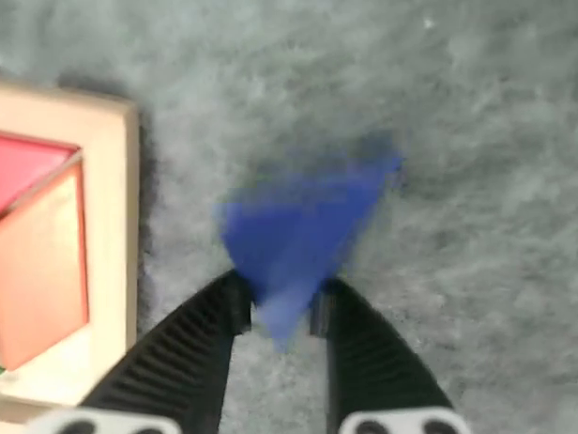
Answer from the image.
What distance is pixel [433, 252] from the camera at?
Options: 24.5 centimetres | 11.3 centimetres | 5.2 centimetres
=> 11.3 centimetres
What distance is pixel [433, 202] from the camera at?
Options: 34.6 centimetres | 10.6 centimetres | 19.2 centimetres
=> 10.6 centimetres
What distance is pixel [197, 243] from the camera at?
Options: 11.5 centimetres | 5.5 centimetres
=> 11.5 centimetres
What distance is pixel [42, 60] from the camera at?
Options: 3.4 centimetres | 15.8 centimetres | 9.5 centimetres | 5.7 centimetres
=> 9.5 centimetres
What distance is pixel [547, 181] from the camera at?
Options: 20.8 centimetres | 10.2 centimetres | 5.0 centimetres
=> 10.2 centimetres
